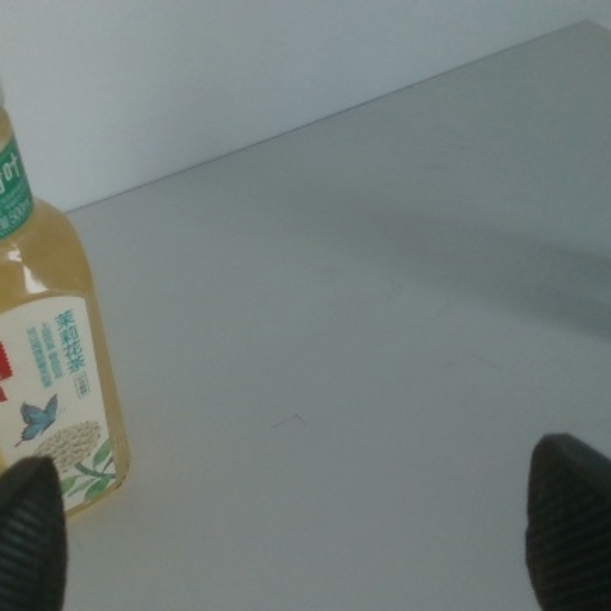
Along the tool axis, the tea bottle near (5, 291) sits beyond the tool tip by 13.2 cm.
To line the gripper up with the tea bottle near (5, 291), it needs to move 9.1 cm to the left.
